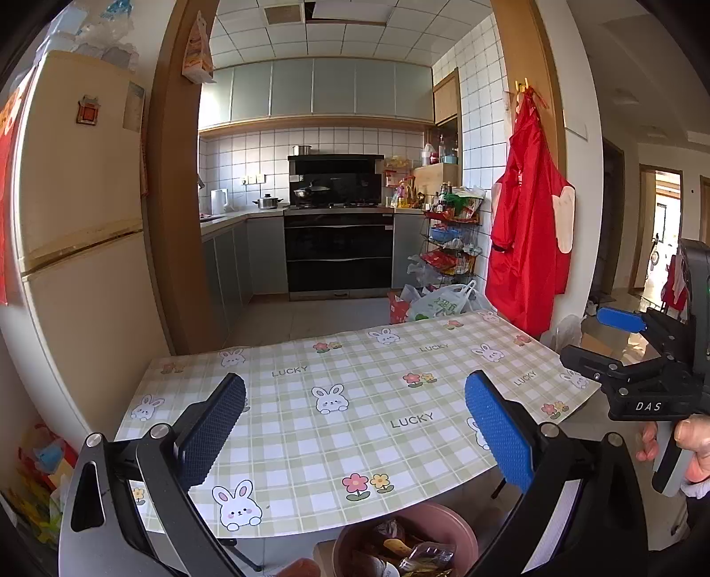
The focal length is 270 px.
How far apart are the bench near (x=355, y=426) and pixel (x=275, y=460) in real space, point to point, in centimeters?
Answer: 17.0 cm
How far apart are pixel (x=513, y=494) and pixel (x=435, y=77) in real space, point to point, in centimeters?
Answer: 310.0 cm
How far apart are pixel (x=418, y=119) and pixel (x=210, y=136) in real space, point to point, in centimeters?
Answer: 206.9 cm
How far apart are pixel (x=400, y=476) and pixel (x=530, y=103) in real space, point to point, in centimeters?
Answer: 139.8 cm
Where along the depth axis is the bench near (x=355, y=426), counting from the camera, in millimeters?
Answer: 494 mm
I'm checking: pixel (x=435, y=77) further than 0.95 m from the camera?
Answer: Yes
